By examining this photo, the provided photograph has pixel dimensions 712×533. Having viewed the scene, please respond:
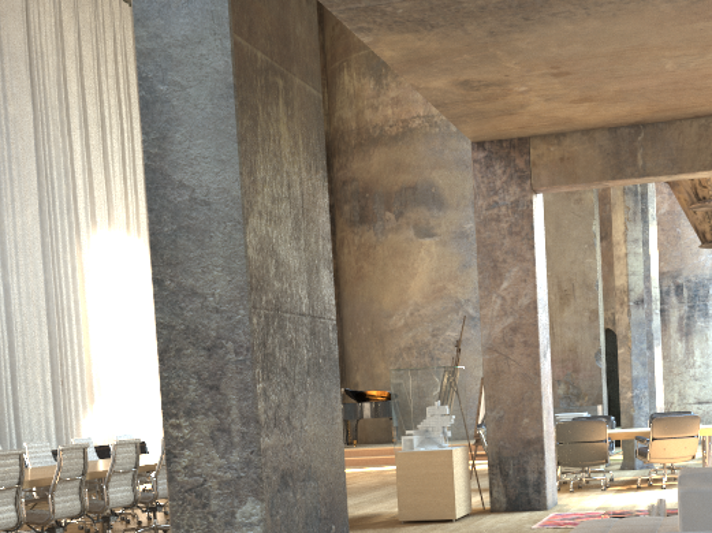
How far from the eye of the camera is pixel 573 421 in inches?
562

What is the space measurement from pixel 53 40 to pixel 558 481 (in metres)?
11.3

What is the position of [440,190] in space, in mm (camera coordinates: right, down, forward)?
(1866, -1610, 26903)

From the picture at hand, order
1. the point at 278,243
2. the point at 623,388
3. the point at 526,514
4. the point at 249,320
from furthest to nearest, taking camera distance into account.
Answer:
the point at 623,388, the point at 526,514, the point at 278,243, the point at 249,320

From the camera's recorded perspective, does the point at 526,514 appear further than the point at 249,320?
Yes

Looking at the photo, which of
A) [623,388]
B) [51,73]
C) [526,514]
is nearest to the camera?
[526,514]

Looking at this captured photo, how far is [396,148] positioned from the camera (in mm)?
27259

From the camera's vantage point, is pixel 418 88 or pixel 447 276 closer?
pixel 418 88

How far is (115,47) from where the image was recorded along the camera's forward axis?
74.2 feet

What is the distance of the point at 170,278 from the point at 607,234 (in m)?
21.8

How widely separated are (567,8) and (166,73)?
13.7 feet

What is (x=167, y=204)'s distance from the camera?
529 cm

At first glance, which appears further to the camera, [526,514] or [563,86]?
[526,514]

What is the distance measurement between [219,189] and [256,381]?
2.68 ft

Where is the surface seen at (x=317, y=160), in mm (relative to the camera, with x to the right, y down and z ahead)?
(-182, -506, 6157)

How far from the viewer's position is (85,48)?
21.5m

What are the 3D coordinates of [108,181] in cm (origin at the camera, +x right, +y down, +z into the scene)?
(-424, -140, 2170)

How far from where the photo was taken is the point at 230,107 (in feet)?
17.2

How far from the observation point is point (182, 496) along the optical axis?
203 inches

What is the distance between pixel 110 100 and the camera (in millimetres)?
22129

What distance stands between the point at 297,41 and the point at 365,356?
21735 millimetres

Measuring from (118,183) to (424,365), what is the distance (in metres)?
8.05

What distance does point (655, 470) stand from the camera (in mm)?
15578
